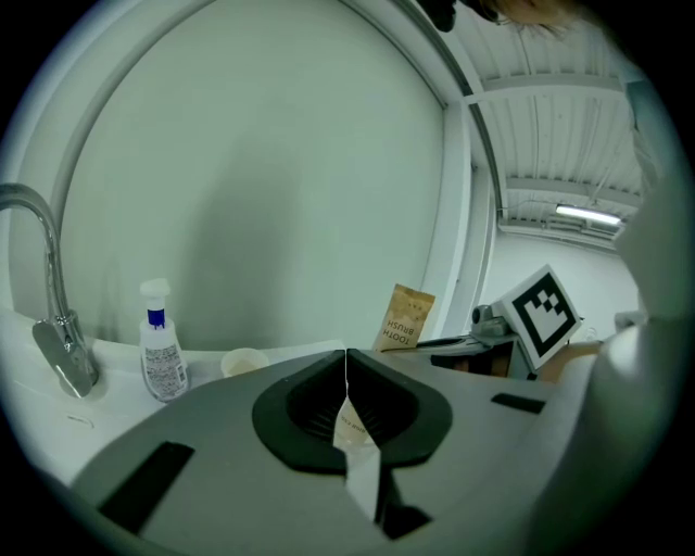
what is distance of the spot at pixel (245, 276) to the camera roughly 367 mm
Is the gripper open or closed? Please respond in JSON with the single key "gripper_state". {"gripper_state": "closed"}
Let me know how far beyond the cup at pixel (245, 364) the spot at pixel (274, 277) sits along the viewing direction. roughly 200 mm
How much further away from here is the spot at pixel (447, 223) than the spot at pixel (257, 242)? roughly 515 mm
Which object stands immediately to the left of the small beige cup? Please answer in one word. Bottle
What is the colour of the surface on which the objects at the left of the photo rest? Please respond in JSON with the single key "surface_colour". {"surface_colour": "white"}
